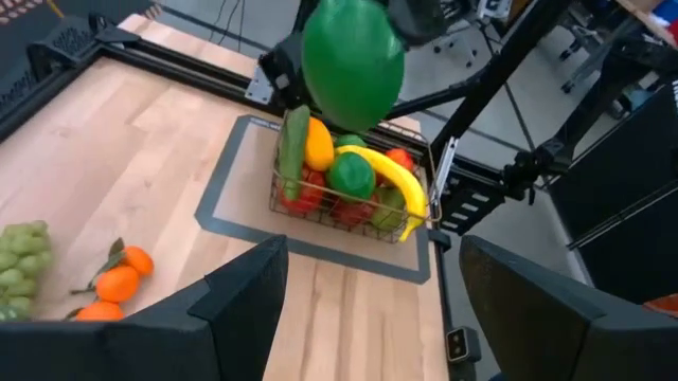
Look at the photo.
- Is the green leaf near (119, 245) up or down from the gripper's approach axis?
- Down.
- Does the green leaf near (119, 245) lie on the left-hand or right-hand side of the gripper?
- Left.
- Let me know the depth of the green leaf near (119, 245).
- 430 mm.
